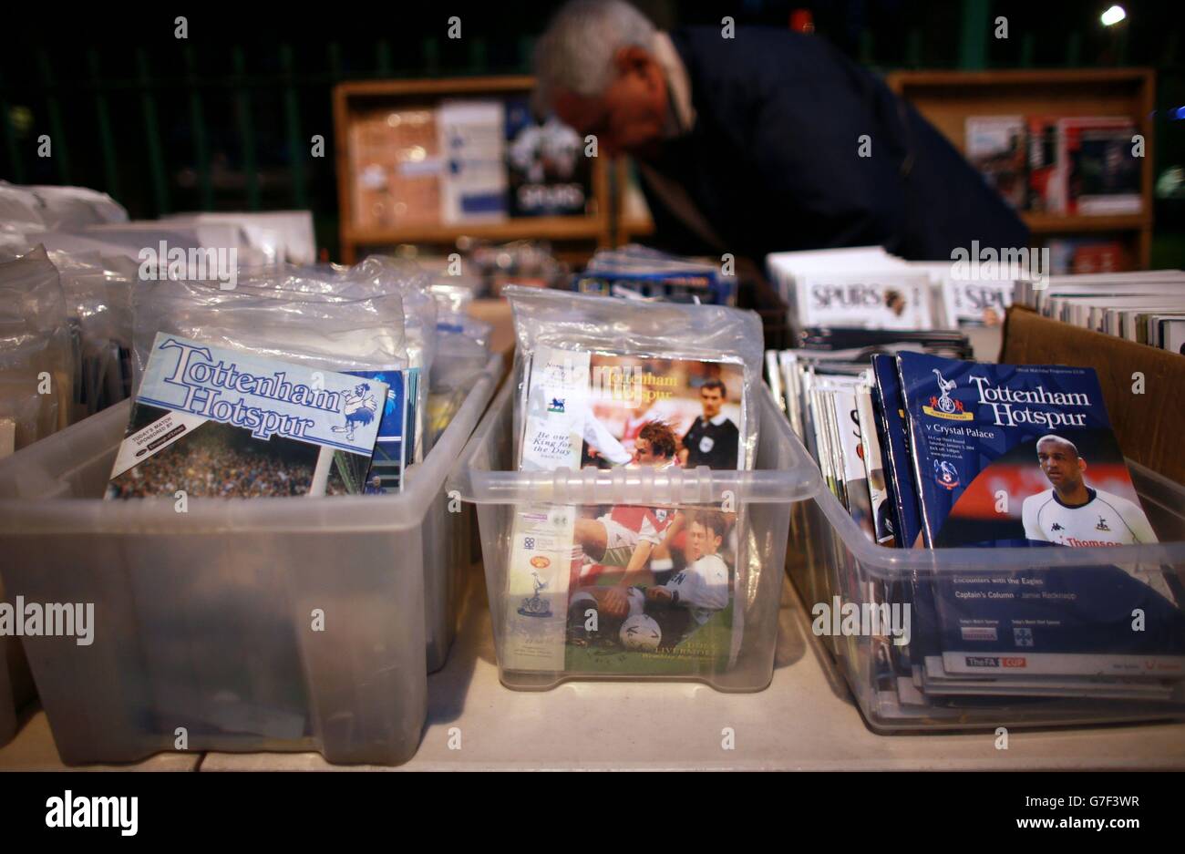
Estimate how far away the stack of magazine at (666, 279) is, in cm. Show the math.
Opposite edges: (583, 270), (737, 283)
Physical size ~ 25.1 cm
Size in pixels = sqrt((737 - 583)**2 + (283 - 270)**2) = 155 px
Focal length ~ 740 px
Distance = focal length * physical size / size in pixels = 740 * 25.1 / 155 = 119.8 cm
